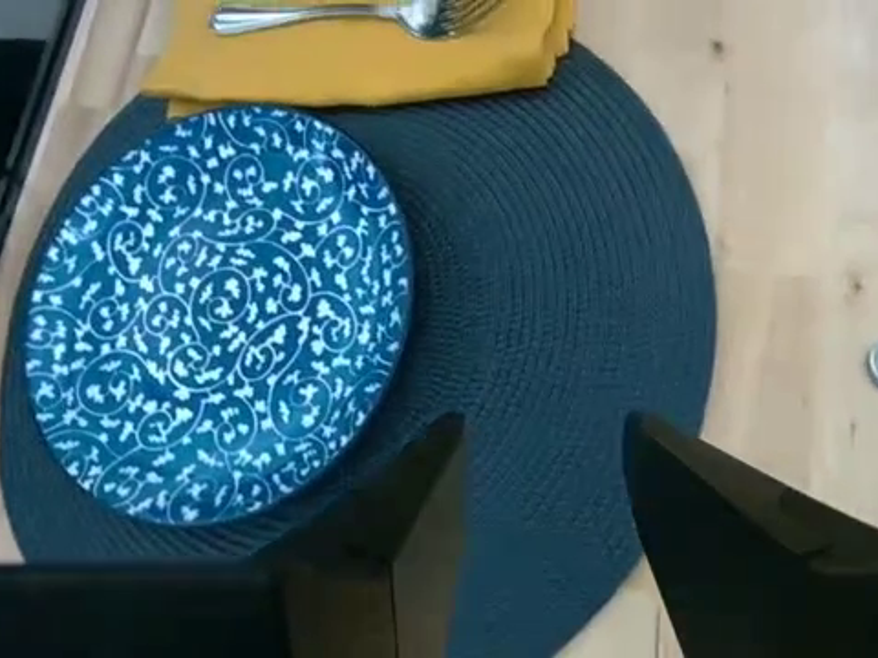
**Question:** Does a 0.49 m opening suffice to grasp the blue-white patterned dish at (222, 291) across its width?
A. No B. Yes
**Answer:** B.

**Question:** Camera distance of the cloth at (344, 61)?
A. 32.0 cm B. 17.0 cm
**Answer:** A.

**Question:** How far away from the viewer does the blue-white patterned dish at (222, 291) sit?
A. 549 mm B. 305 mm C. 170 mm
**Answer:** B.

